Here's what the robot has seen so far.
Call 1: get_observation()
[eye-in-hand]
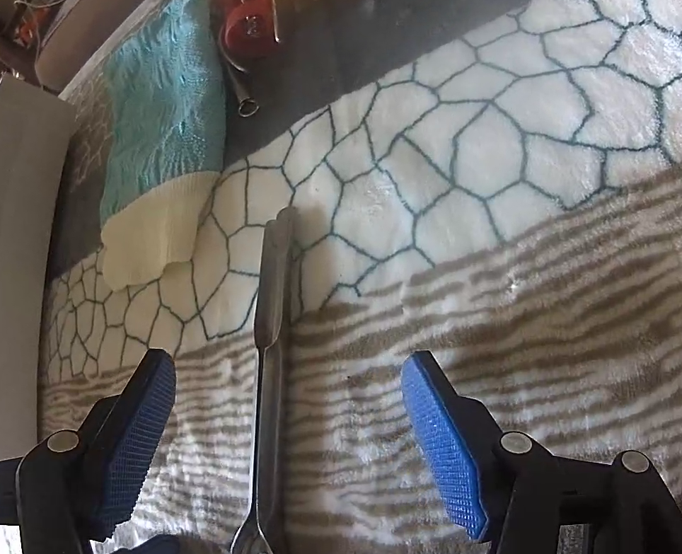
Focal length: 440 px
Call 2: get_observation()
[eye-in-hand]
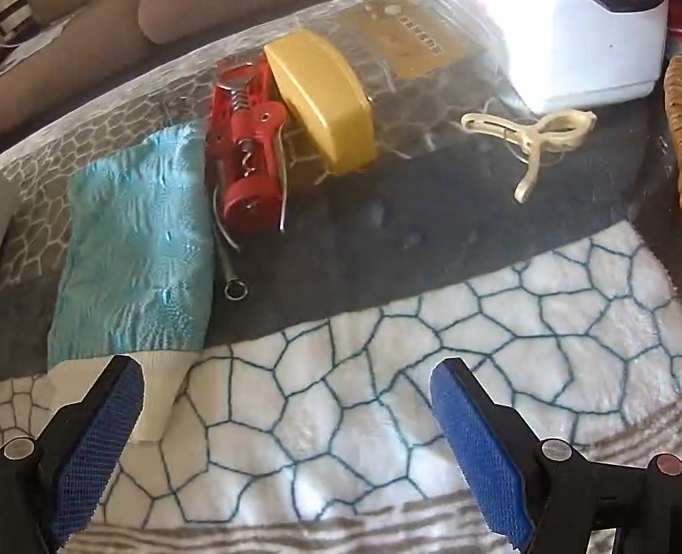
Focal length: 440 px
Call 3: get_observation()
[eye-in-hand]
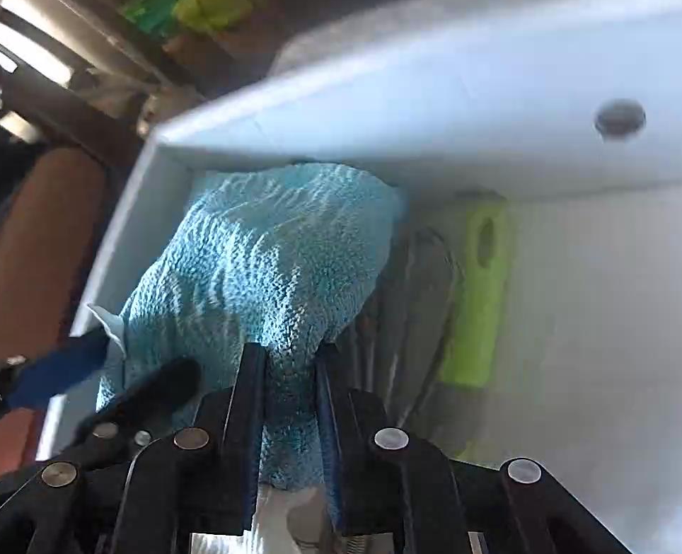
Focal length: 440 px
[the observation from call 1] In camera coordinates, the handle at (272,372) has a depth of 16.2 cm.
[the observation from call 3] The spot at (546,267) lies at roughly 17.6 cm from the camera.
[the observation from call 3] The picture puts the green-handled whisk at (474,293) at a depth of 19.1 cm.
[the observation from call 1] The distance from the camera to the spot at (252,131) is 22.0 cm.
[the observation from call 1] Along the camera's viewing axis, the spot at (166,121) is 24.1 cm out.
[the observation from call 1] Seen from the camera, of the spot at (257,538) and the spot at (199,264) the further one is the spot at (199,264).
